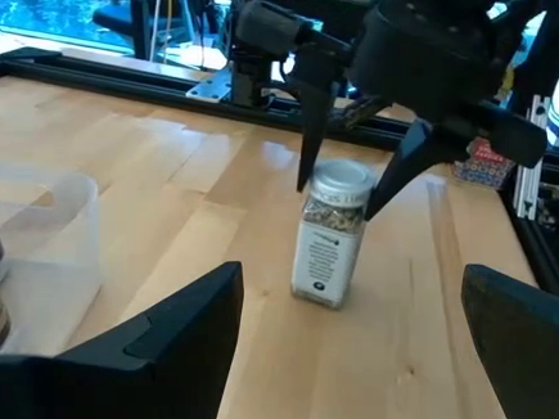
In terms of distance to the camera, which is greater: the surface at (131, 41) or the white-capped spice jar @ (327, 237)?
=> The surface at (131, 41) is deeper.
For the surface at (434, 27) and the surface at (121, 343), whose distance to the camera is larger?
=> Probably the surface at (434, 27).
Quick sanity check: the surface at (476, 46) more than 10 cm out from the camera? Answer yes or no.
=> yes
